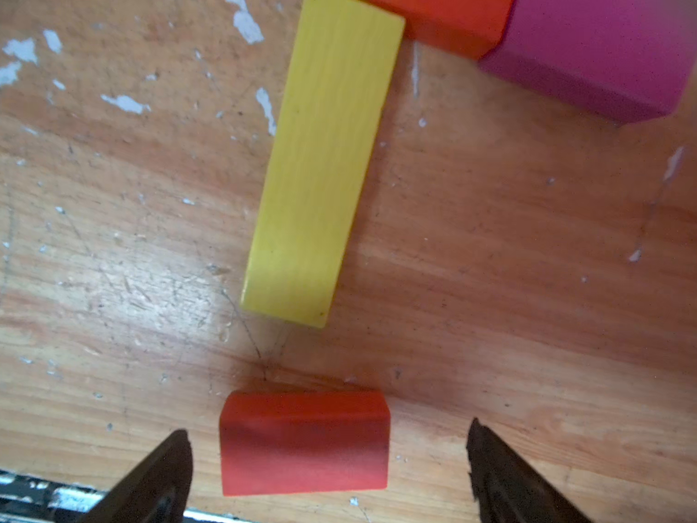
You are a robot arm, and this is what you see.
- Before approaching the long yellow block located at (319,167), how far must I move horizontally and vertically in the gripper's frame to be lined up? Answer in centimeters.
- Move 0.5 cm to the left and 7.2 cm up.
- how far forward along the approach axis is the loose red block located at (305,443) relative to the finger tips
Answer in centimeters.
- 1.0 cm ahead.
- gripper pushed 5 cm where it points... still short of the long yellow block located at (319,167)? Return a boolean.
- false
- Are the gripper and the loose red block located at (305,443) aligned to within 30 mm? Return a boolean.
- true
